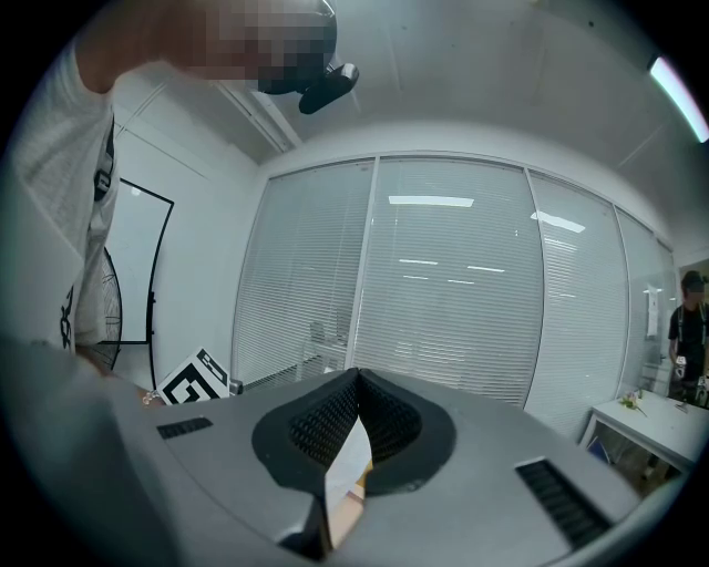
point (298, 189) vs point (485, 163) depth delta:
44.3 cm
point (266, 286) vs point (341, 332) depth delta:
24.7 cm
3D dist point (341, 332) to point (266, 286):
72.4 cm
distance camera to point (463, 375):
71.6 cm
point (359, 326) camera range:
95.1 cm
point (421, 288) camera distance:
87.3 cm
distance from point (485, 163) to point (359, 326):
140.7 cm
